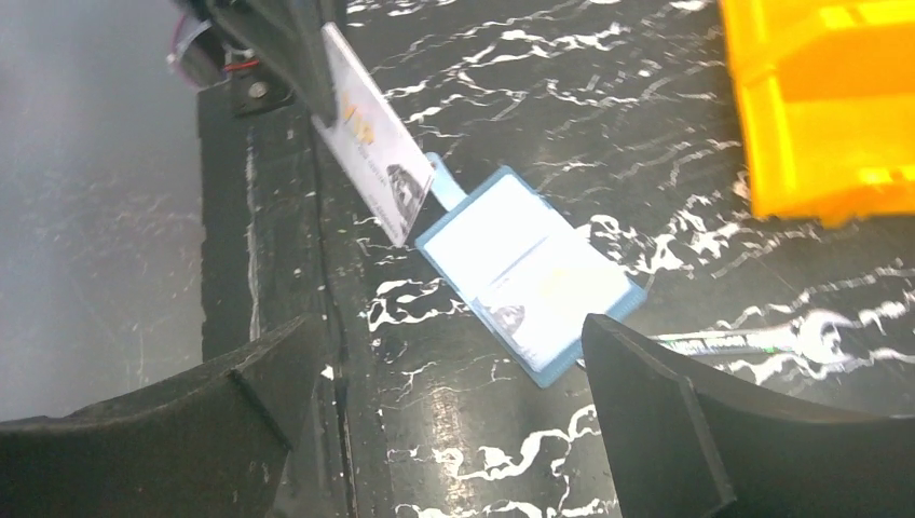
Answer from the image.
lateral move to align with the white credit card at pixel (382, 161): 1.1 inches to the left.
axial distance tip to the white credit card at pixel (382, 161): 3.1 inches.
